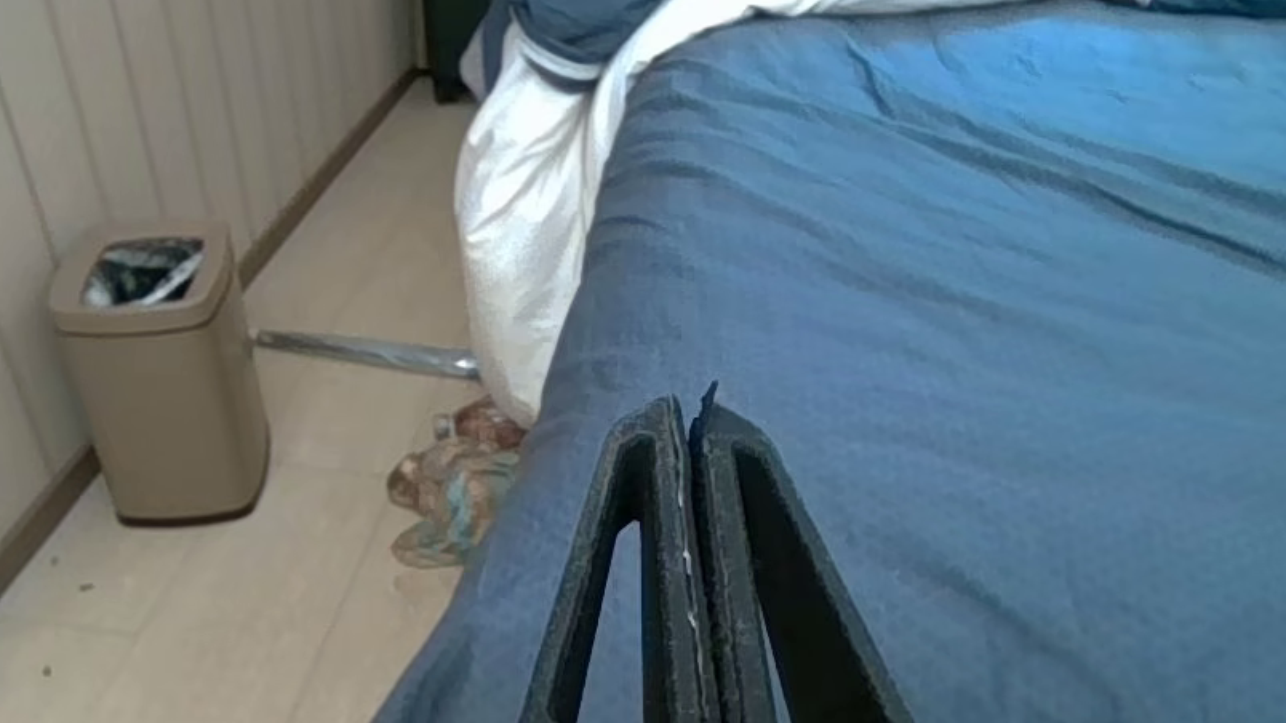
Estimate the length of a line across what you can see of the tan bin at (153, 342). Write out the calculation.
Real size ≈ 31.5 cm
Edges: (132, 226), (187, 523)
Size in pixels = √((187 - 132)² + (523 - 226)²) = 302 px
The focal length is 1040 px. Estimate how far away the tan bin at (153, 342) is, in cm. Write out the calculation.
Depth = focal length × real size / size in pixels = 1040 × 31.5 / 302 = 108.5 cm
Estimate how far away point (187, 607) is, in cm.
102.3
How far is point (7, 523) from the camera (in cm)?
103.1
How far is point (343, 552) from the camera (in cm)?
108.0
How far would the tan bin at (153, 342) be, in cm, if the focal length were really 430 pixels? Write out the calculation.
Depth = focal length × real size / size in pixels = 430 × 31.5 / 302 = 44.9 cm
